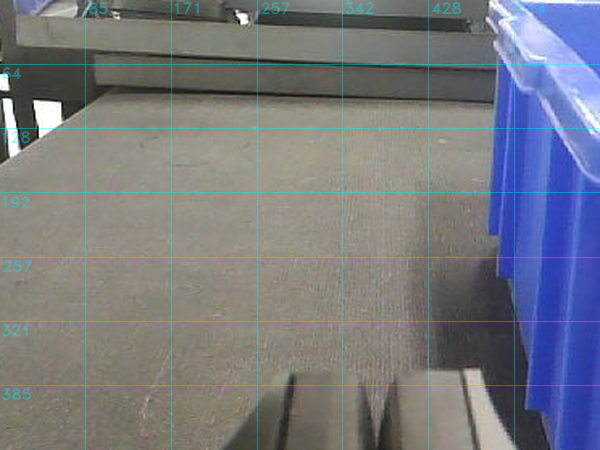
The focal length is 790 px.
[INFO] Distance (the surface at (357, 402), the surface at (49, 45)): 95 centimeters
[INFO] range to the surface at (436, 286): 52 centimeters
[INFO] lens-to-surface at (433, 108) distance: 94 centimeters
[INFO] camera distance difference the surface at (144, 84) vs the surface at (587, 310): 73 centimeters
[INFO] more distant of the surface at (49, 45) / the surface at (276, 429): The surface at (49, 45)
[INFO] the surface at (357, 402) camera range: 10 centimeters
